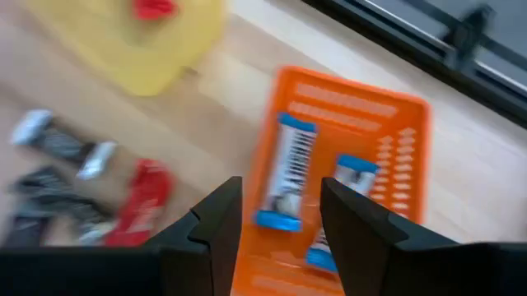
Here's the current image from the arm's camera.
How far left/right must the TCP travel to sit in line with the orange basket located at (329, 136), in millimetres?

For the orange basket located at (329, 136): 48 millimetres to the right.

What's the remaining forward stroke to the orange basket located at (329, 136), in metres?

Something like 0.127 metres.

